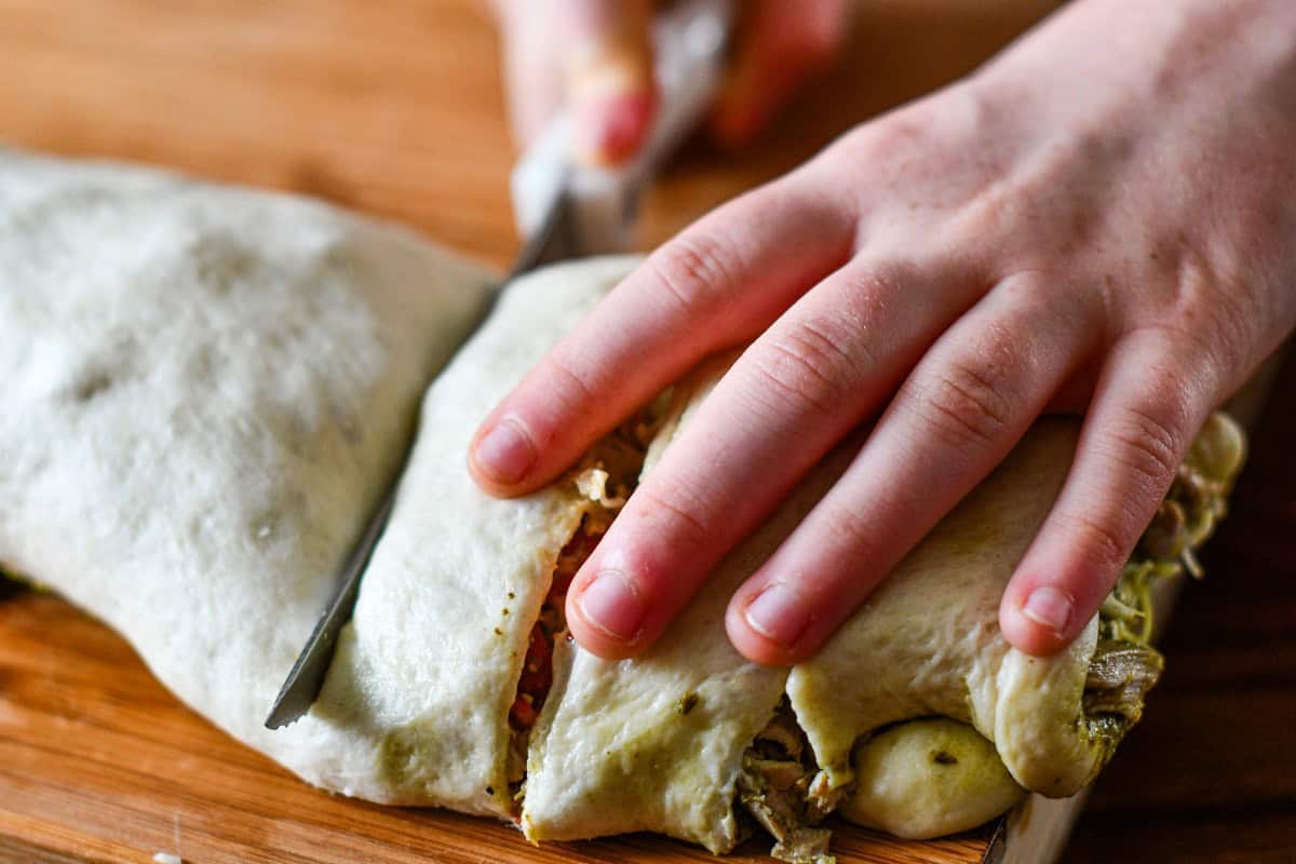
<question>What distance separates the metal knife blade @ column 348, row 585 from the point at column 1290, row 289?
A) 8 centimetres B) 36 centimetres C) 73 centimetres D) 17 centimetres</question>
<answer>D</answer>
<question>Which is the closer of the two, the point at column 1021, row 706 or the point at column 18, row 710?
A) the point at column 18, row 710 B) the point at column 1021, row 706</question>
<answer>B</answer>
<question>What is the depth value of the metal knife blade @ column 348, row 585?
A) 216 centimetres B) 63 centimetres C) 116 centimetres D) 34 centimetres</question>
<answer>D</answer>
